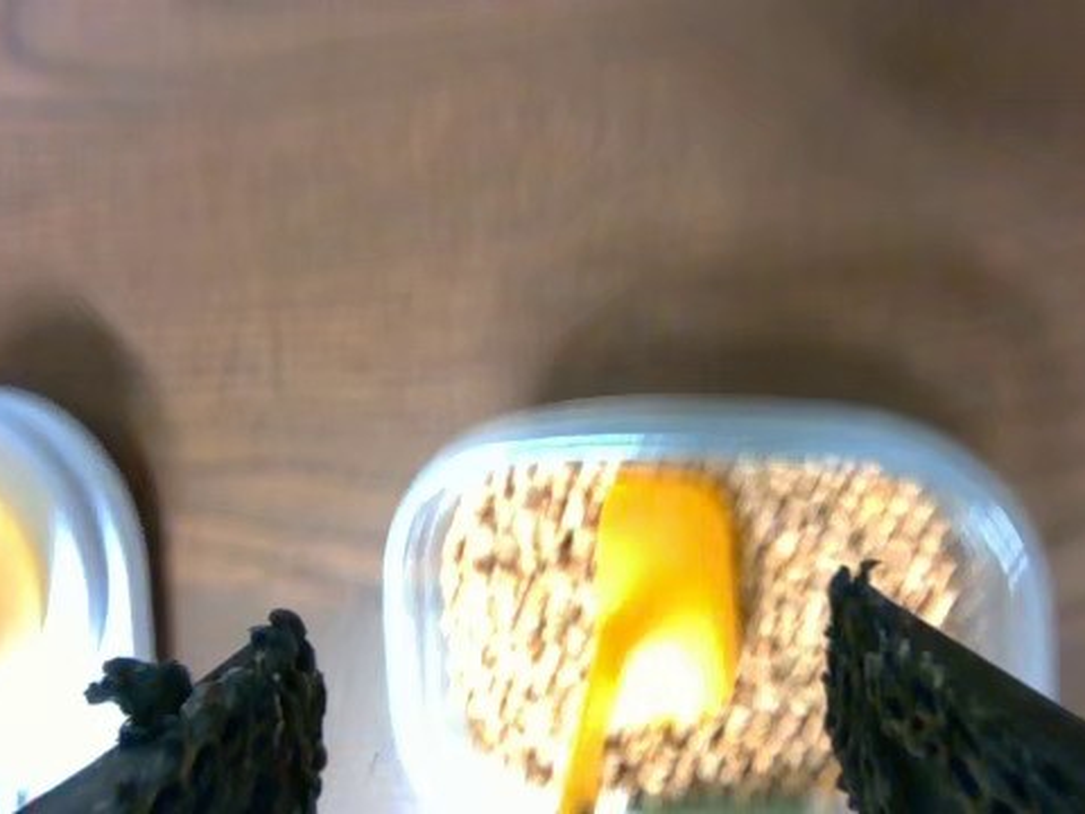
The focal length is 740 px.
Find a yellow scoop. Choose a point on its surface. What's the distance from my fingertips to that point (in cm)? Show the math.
Where the fingertips would meet: pixel (545, 672), depth ≈ 9.5 cm
Yellow scoop: pixel (667, 625), depth ≈ 16.8 cm
Ahead = object depth - fingertip depth = 16.8 - 9.5 = 7.3 cm
Right of the fingertips ≈ 2.8 cm
Down from the fingertips ≈ 1.6 cm
Distance = √(ahead² + right² + down²) = √(7.3² + 2.8² + 1.6²) = 8.0 cm
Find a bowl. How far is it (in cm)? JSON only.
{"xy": [627, 428], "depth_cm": 18.5}
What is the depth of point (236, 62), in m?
0.284
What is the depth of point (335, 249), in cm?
27.8
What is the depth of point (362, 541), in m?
0.285
